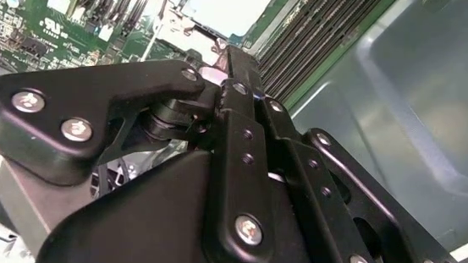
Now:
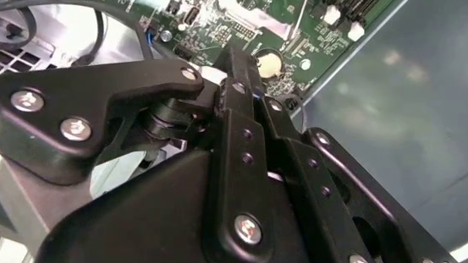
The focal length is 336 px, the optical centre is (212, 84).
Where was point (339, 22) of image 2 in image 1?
hidden
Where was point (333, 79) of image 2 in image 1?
hidden
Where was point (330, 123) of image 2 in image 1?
hidden
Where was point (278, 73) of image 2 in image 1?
hidden
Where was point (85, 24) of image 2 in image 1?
hidden
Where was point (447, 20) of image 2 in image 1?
[333, 126]
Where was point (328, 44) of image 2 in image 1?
hidden
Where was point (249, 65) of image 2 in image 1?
on the gripper
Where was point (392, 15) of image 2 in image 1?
[305, 105]
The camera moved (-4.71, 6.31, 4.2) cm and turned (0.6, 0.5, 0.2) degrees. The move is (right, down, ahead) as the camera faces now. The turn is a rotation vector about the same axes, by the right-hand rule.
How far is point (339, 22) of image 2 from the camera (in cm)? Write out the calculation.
Same point in image 1: hidden, so can't triangulate
Estimated depth ≈ 20.9 cm
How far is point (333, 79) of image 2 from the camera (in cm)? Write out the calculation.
Same point in image 1: hidden, so can't triangulate
Estimated depth ≈ 23.9 cm
